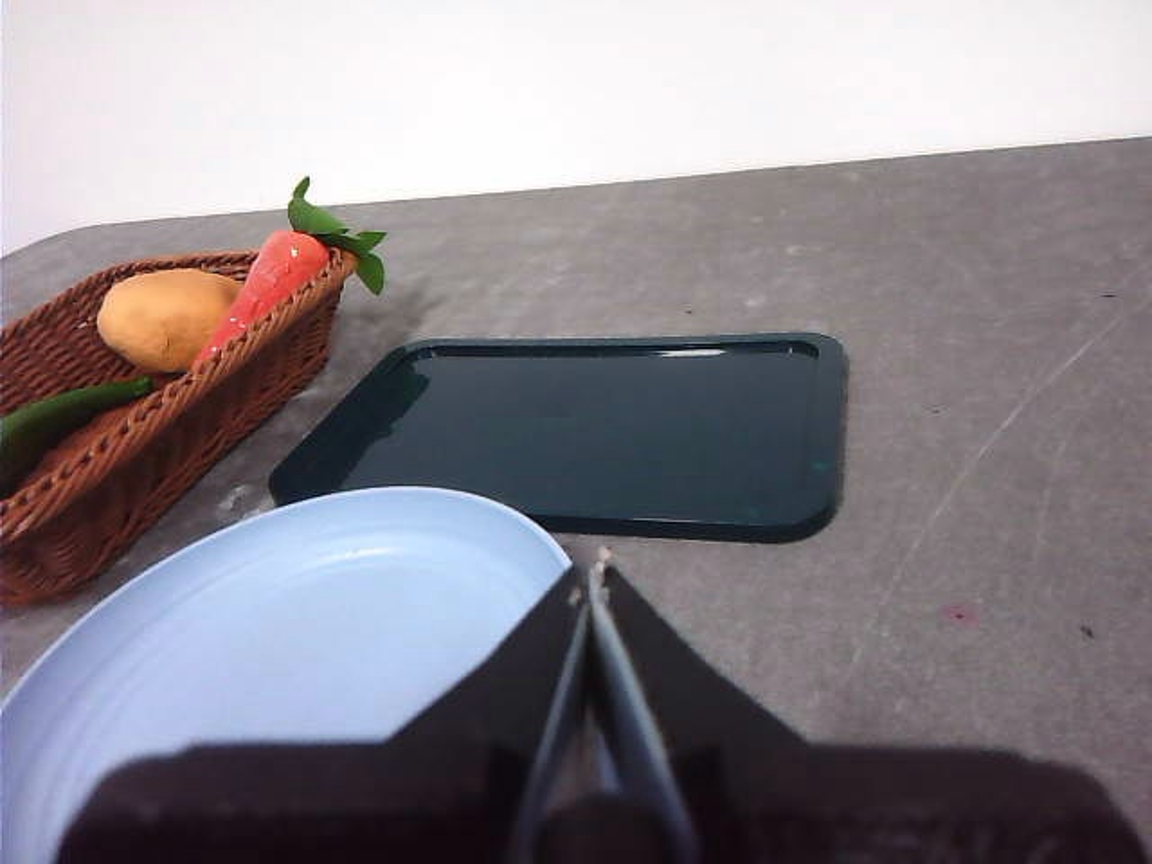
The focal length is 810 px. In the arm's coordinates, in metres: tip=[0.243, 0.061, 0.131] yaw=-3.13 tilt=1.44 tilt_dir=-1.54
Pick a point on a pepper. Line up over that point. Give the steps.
Pepper: pixel (63, 414)
Going straight down, the gripper lands: below the image
Offset right in the image ≈ -0.304 m
Offset up in the image ≈ 0.297 m
Image right, in the arm's axes = (cos(yaw), sin(yaw)) = (cos(-3.13), sin(-3.13)) = (-1.000, -0.012)
Image up, in the arm's axes = (-sin(yaw), cos(yaw)) = (0.012, -1.000)
Move = offset right * image right + offset up * image up = -0.304 * (-1.000, -0.012) + 0.297 * (0.012, -1.000) = (0.308, -0.293) m
New position = tip + move = (0.243, 0.061) + (0.308, -0.293) = (0.551, -0.232) m
Length of the move = sqrt(0.308^2 + (-0.293)^2) = 0.425 m
Lined up already (within 0.02 m)? 0.425 >= 0.02, so no
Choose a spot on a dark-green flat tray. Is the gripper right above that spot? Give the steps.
Dark-green flat tray: pixel (594, 434)
Going straight down, the gripper lands: below the image
Offset right in the image ≈ -0.008 m
Offset up in the image ≈ 0.238 m
Image right, in the arm's axes = (cos(yaw), sin(yaw)) = (cos(-3.13), sin(-3.13)) = (-1.000, -0.012)
Image up, in the arm's axes = (-sin(yaw), cos(yaw)) = (0.012, -1.000)
Move = offset right * image right + offset up * image up = -0.008 * (-1.000, -0.012) + 0.238 * (0.012, -1.000) = (0.011, -0.238) m
New position = tip + move = (0.243, 0.061) + (0.011, -0.238) = (0.254, -0.177) m
Length of the move = sqrt(0.011^2 + (-0.238)^2) = 0.238 m
Lined up (within 0.02 m)? 0.238 >= 0.02, so no
